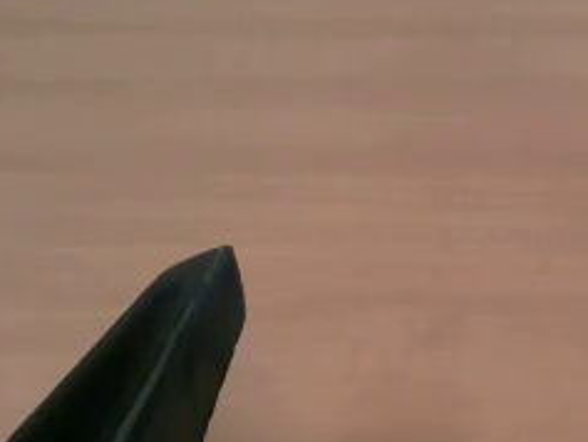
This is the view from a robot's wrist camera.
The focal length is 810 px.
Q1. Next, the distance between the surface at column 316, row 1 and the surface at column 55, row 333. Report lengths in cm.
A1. 44.4 cm

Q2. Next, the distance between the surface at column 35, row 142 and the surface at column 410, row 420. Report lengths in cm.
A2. 38.7 cm

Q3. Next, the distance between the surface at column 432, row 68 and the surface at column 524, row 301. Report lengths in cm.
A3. 28.7 cm

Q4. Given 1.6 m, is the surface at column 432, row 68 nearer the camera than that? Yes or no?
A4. Yes

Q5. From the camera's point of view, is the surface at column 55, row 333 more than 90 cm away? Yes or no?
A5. No

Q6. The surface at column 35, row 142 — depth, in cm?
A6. 65.7 cm

